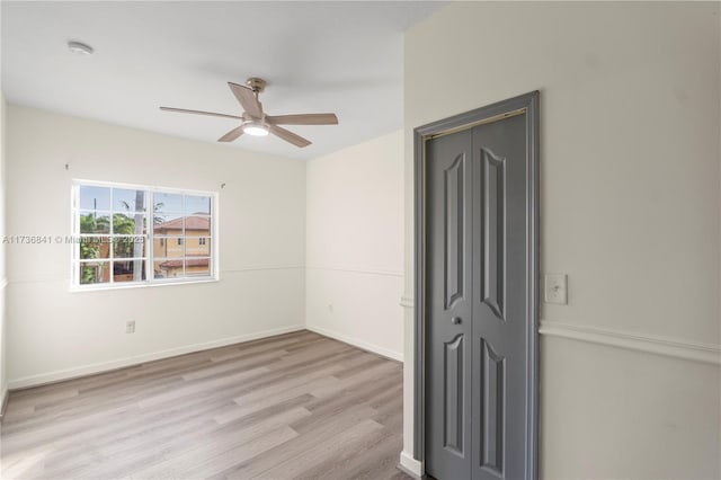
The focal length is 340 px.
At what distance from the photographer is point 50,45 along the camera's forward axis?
222 centimetres

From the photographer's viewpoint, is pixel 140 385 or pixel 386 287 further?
pixel 386 287

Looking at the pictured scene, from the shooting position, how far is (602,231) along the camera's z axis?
1.35m

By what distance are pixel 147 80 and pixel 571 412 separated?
347 cm

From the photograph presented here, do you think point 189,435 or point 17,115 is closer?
point 189,435

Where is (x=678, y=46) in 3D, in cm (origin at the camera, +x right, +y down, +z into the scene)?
(109, -66, 118)

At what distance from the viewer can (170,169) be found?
4.14 metres

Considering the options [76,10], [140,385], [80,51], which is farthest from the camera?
[140,385]

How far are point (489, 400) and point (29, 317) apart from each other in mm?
4121

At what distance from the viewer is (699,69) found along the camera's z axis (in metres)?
1.14

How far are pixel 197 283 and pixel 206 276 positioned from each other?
9.0 inches

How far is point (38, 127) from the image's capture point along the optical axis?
3340 mm

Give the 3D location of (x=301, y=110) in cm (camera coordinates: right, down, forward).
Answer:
(-58, -128, 341)

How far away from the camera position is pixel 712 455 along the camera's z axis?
1126mm

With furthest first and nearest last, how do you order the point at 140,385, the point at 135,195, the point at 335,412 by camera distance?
the point at 135,195, the point at 140,385, the point at 335,412

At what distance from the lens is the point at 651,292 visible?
1229 millimetres

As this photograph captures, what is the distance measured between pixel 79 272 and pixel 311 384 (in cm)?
272

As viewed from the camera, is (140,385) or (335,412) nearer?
(335,412)

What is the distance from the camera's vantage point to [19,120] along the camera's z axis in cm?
324

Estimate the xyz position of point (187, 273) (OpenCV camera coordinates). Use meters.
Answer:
(-2.22, 0.43, 4.42)

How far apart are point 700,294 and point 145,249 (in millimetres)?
4691

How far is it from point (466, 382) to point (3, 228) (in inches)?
157

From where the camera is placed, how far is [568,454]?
4.72 feet
